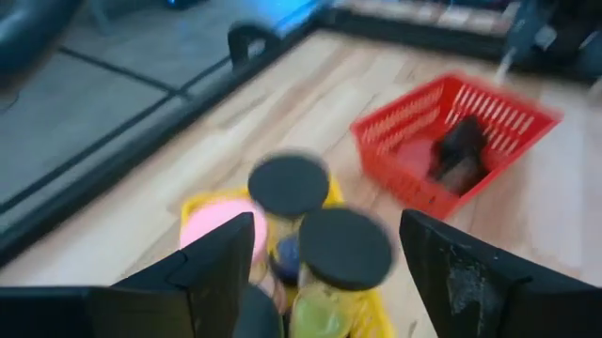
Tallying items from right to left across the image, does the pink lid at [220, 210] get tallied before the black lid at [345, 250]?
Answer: No
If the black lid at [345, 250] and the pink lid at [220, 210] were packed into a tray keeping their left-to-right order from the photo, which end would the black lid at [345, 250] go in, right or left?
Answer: Right
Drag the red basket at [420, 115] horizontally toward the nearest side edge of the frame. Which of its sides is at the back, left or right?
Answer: Left
